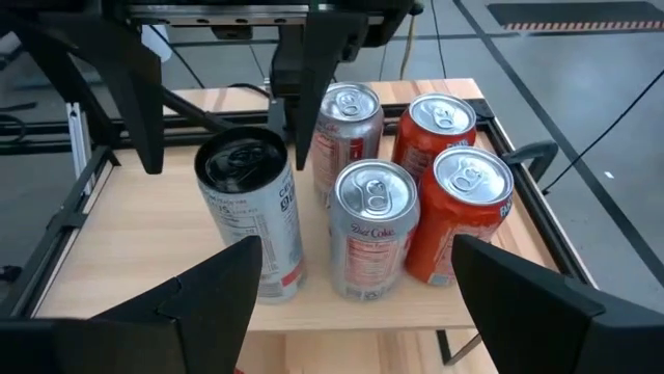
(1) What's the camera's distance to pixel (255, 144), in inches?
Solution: approx. 8.3 in
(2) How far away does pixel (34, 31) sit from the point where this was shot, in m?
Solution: approx. 0.457 m
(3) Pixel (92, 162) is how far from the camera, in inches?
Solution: approx. 14.7 in
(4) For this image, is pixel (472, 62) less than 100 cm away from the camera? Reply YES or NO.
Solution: NO
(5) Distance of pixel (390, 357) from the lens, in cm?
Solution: approx. 40.6 cm
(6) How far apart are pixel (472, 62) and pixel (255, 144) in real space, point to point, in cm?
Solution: approx. 262.6 cm
